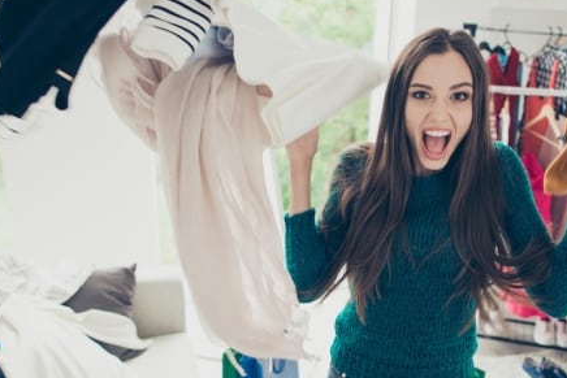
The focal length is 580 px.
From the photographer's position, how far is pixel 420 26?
2844 mm

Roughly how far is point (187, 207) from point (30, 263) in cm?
156

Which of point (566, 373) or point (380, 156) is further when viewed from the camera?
point (566, 373)

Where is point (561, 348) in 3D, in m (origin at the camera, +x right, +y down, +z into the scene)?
(1.33, 0.76, 2.66)

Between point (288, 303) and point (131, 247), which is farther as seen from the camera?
point (131, 247)

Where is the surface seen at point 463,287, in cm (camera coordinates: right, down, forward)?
(35, 19, 109)

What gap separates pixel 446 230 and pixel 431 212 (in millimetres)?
46

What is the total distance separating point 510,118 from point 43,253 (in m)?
2.24

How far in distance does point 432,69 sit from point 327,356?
1965mm

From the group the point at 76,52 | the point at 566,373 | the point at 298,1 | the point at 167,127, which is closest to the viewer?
the point at 76,52

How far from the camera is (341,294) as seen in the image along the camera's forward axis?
339 cm

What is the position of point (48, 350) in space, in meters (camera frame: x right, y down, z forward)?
(-0.71, 0.49, 1.78)

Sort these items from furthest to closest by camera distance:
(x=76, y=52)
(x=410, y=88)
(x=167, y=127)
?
1. (x=410, y=88)
2. (x=167, y=127)
3. (x=76, y=52)

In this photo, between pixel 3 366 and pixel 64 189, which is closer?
pixel 3 366

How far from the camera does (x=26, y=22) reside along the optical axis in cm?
72

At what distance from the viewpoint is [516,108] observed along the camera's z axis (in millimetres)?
2528

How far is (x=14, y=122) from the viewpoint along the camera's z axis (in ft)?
2.48

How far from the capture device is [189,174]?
2.80ft

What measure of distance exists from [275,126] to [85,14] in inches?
10.9

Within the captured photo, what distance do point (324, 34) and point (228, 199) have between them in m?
2.74

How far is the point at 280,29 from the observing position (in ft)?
2.77

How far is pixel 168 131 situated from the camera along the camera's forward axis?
2.80ft

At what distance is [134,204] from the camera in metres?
2.82
